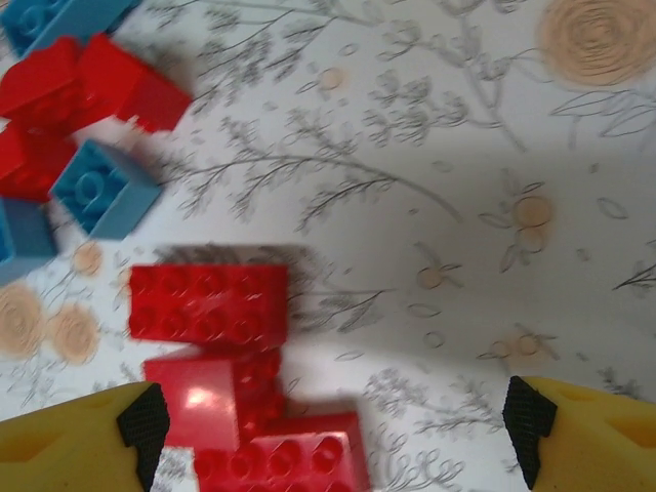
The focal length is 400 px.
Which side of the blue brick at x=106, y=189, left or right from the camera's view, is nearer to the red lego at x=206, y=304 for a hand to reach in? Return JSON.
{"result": "right"}

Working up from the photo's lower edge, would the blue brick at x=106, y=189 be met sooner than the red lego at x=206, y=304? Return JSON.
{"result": "no"}

